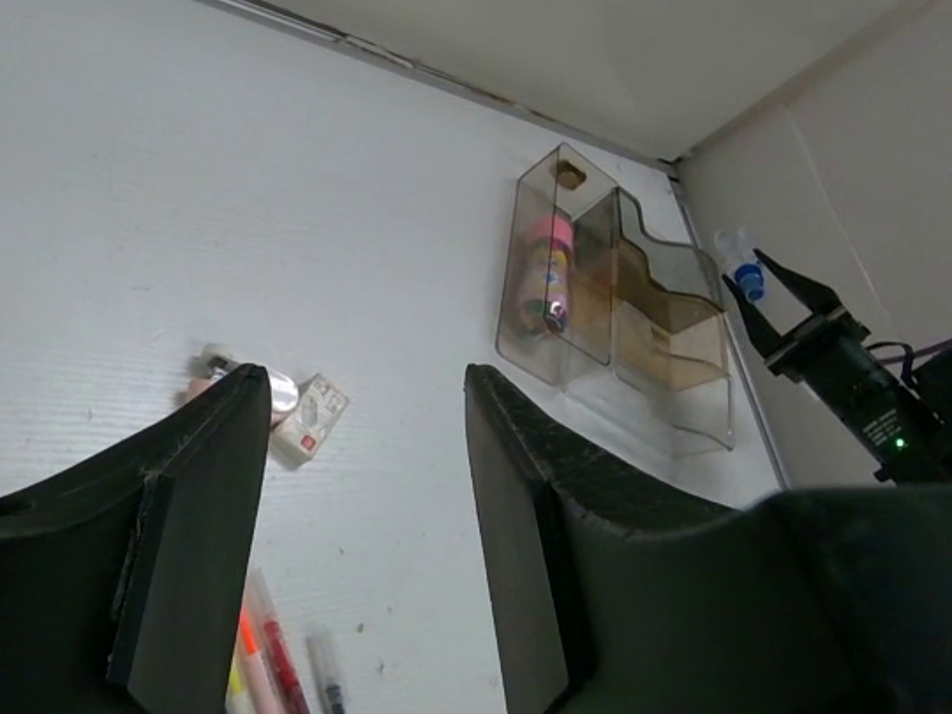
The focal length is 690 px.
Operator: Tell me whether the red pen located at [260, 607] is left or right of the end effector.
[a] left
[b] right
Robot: a
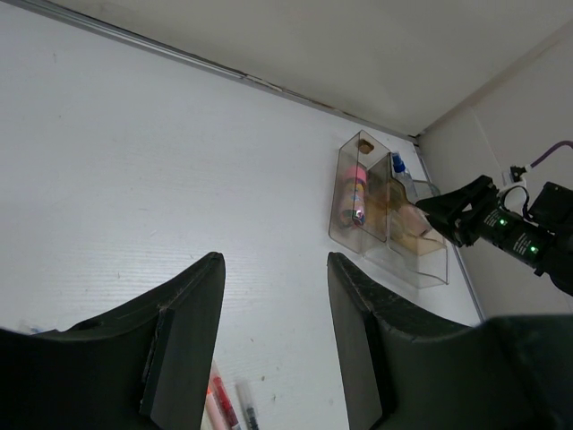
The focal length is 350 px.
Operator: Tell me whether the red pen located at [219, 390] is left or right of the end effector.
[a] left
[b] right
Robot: a
